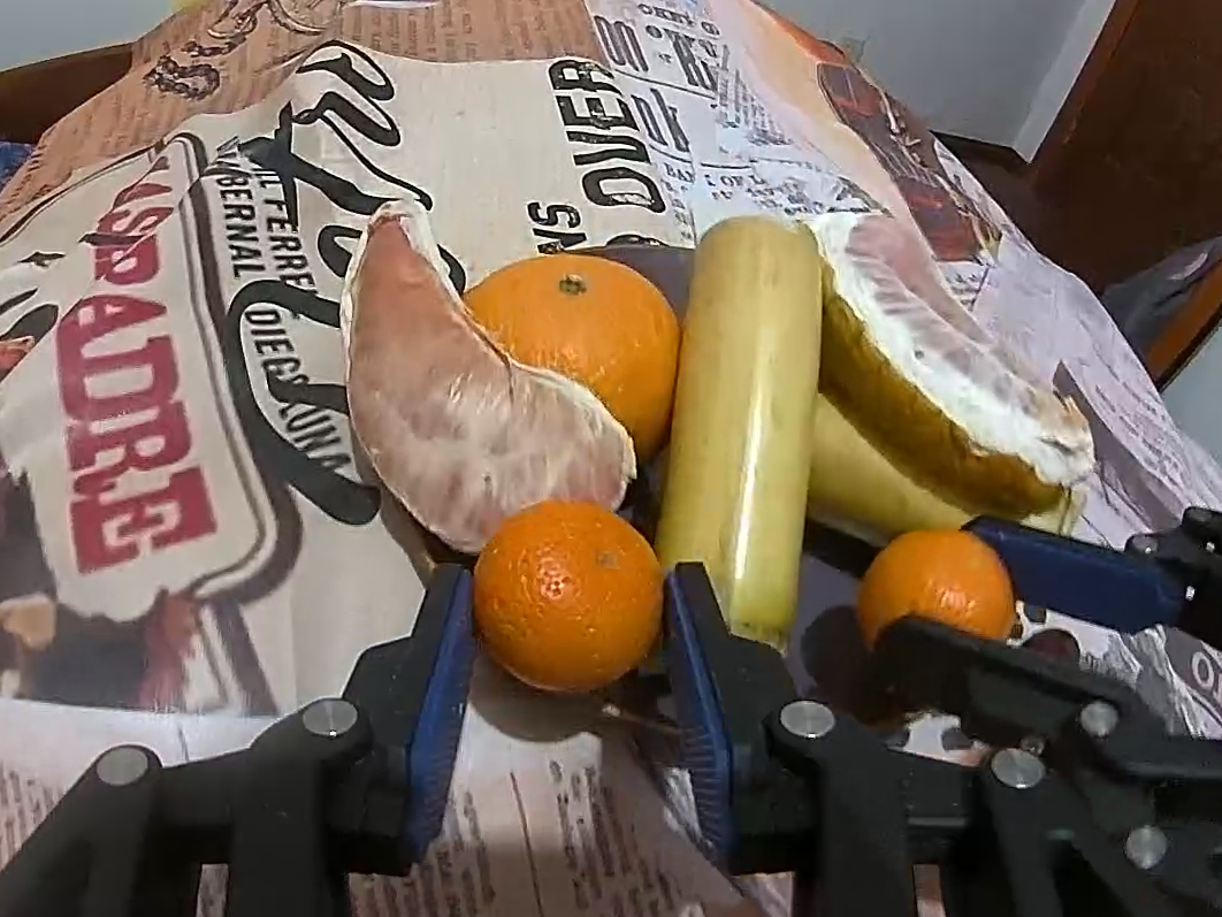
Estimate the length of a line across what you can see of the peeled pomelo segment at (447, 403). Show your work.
Real size ≈ 4.0 cm
Edge pixels: (375, 471), (503, 352)
Size in pixels = √((503 - 375)² + (471 - 352)²) = 175 px
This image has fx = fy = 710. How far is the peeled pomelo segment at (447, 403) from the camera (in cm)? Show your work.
Depth = focal length × real size / size in pixels = 710 × 4.0 / 175 = 16.2 cm
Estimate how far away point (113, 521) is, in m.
0.148
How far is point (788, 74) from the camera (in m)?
0.474
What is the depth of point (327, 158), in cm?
27.6
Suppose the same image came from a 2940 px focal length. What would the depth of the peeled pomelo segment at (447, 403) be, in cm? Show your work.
Depth = focal length × real size / size in pixels = 2940 × 4.0 / 175 = 67.2 cm
